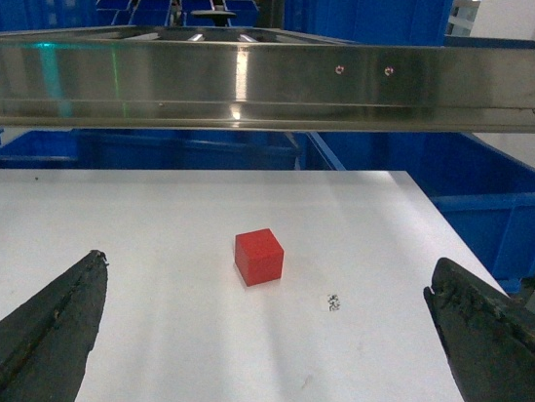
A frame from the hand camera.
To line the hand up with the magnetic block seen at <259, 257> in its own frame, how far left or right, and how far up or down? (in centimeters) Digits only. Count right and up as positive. [1.3, -16.8]
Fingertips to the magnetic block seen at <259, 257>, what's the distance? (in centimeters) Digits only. 25.6
